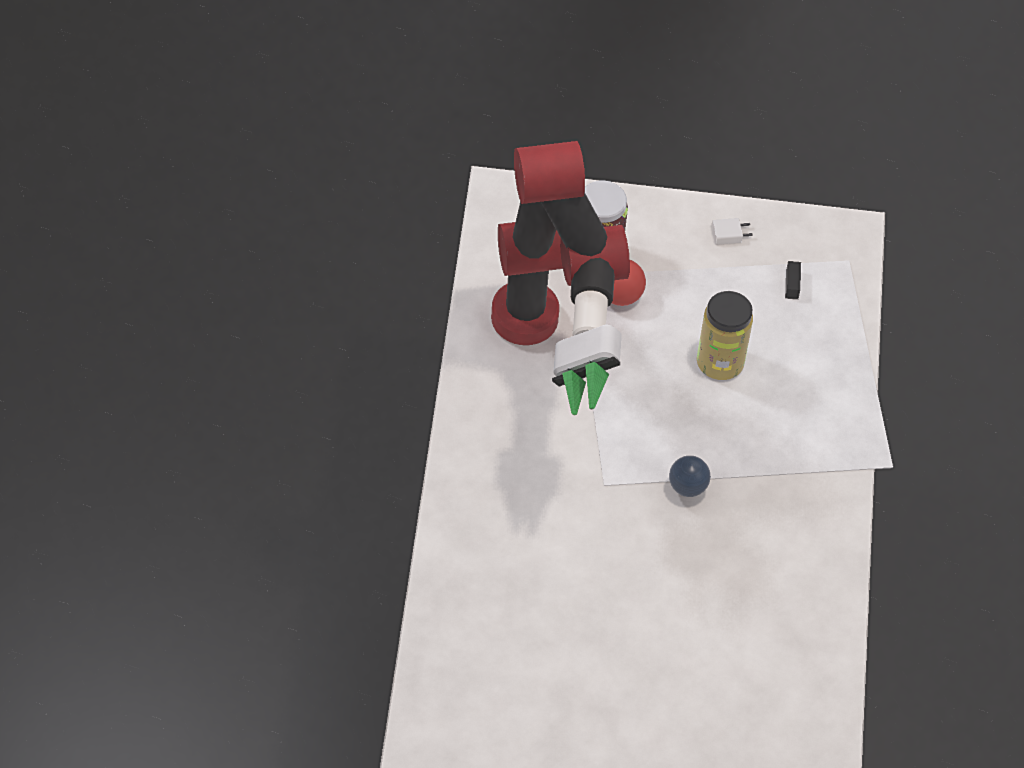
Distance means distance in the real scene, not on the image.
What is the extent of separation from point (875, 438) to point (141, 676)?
4.073ft

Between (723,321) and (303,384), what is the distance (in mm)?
1074

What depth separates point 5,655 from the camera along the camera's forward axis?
4347mm

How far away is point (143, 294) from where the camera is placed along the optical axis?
4754 millimetres

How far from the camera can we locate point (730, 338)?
12.524 feet

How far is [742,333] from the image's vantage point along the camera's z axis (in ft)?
12.525

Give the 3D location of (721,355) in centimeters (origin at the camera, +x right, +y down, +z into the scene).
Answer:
(29.0, -3.9, 385.2)

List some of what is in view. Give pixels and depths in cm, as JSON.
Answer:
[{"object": "plug", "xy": [728, 231], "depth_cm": 403.9}, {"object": "block", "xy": [793, 280], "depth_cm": 398.3}]

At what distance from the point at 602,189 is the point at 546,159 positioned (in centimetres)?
38.4

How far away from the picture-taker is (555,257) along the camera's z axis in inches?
149.17

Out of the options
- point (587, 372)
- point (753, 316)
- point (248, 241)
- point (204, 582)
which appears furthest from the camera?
point (248, 241)

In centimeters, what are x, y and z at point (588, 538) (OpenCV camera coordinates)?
(10.3, 20.8, 375.3)

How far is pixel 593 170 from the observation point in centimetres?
495.1

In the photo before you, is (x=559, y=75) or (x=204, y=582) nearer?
(x=204, y=582)

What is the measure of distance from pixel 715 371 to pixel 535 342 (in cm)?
25.7

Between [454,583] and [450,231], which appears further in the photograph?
[450,231]

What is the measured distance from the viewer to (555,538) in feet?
12.306

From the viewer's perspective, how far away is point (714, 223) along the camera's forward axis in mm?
4046
